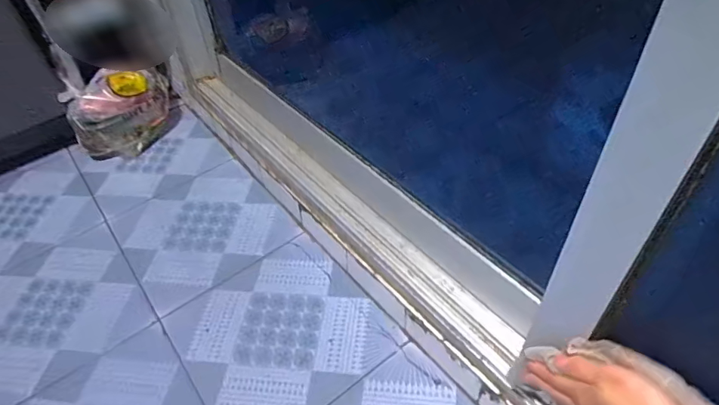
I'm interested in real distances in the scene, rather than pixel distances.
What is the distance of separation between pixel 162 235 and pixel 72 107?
393 mm

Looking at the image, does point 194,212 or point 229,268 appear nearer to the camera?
point 229,268

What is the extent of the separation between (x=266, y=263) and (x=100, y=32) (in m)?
0.735

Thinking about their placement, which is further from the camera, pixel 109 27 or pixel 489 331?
pixel 109 27

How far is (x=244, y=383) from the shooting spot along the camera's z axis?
0.698 metres

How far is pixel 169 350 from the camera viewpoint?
0.748m

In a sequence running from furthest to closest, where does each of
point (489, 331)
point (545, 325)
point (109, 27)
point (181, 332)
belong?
point (109, 27) > point (181, 332) > point (489, 331) > point (545, 325)

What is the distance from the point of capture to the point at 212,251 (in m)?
0.875

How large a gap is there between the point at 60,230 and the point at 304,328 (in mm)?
580

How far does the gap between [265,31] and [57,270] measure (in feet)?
2.502

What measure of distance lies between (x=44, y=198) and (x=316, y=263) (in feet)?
2.093

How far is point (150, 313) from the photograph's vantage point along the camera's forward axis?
0.800 metres

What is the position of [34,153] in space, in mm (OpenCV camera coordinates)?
(-790, -120, 1134)

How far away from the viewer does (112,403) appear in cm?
69.1

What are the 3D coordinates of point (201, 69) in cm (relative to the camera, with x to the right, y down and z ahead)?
(-37.0, -31.2, 109.2)

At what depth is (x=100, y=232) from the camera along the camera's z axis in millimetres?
937

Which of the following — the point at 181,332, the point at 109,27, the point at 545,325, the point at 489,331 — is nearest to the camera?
the point at 545,325

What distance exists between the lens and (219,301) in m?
0.804

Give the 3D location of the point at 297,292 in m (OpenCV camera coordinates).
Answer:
(-0.108, 0.156, 0.812)

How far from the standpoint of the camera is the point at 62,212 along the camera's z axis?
98.9 cm

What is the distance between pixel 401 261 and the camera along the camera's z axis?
705 mm

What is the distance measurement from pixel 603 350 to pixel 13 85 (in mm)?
1235

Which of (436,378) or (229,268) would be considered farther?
(229,268)
